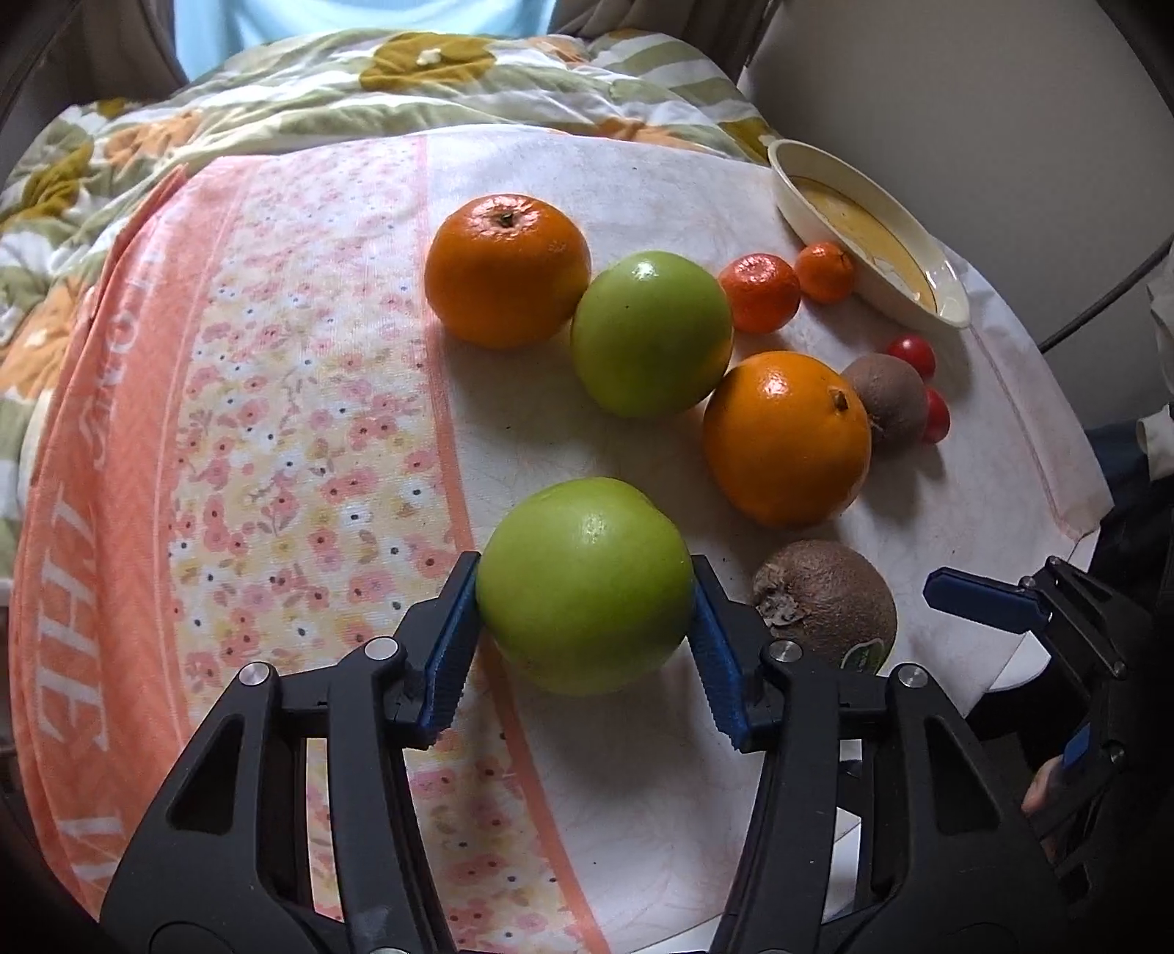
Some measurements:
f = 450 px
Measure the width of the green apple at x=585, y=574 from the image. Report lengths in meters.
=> Looks like 0.046 meters.
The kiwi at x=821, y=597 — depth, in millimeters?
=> Approximately 105 millimeters.
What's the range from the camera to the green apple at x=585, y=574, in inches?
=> Roughly 3.3 inches.
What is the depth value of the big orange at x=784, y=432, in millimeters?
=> 120 millimeters, roughly.
